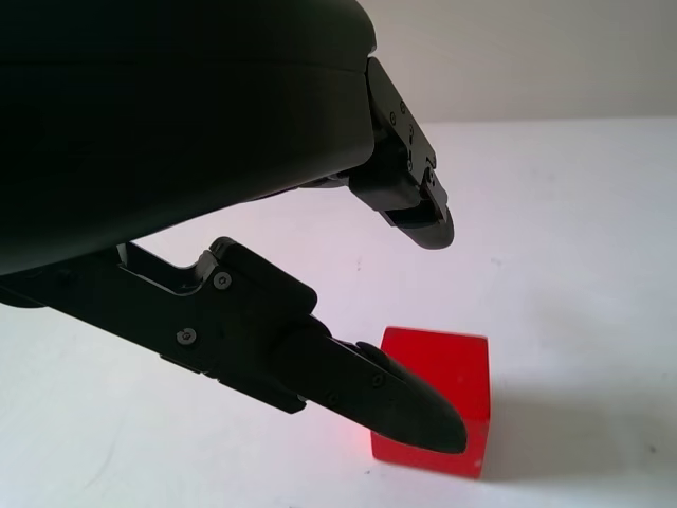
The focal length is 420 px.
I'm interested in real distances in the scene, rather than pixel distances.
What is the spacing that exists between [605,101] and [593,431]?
0.446m

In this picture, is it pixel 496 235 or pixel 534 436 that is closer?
pixel 534 436

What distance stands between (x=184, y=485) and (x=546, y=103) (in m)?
0.559

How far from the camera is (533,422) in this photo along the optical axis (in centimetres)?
22.8

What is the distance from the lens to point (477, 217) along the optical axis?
378 millimetres

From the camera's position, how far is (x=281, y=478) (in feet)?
0.722

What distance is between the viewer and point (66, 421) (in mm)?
260

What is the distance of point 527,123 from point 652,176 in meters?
0.165

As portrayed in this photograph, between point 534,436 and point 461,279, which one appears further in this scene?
point 461,279

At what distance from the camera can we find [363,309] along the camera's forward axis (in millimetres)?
306

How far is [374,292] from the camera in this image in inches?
12.54

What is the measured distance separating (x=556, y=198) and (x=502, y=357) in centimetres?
19.6

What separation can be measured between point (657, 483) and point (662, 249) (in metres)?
0.190

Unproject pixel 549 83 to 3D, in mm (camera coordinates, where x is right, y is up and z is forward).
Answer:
(263, 208, 511)

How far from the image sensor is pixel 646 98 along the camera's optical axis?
49.5 centimetres

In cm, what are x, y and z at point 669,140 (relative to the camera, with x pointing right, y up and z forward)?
(35.6, 11.9, 44.2)

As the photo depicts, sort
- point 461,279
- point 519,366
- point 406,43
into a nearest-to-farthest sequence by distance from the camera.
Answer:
1. point 519,366
2. point 461,279
3. point 406,43

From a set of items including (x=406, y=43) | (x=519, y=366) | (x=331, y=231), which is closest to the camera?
(x=519, y=366)

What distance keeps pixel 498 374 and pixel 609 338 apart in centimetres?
7.8

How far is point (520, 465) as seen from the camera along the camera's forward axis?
213 millimetres

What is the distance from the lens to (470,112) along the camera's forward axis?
55.9 centimetres

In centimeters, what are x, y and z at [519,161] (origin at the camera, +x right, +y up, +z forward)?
(19.7, 9.7, 44.8)

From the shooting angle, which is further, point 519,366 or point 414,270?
point 414,270
